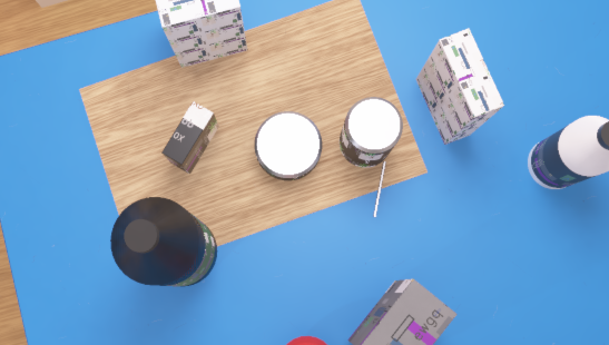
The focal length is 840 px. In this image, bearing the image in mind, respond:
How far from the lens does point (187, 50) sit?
1033mm

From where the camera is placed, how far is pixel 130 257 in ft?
2.610

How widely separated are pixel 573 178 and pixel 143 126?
20.87 inches

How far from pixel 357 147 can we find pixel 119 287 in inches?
13.96

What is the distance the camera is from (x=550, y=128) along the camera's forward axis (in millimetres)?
1098

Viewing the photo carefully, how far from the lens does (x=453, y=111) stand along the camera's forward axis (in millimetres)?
989

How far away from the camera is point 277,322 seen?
3.472 ft

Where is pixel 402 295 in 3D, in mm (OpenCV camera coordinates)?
(102, 129, 904)

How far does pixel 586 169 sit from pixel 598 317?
225 mm

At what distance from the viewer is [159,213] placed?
2.645 feet

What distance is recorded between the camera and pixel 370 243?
1.074m

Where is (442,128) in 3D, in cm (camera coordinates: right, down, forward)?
(17.2, -5.5, 106.9)

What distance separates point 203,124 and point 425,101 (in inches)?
11.63

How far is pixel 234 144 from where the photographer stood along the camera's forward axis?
1.086m

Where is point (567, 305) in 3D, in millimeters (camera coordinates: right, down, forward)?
(320, 162, 1068)

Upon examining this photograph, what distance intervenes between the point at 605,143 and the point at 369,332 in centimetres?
31.3

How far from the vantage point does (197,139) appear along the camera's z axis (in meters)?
1.001
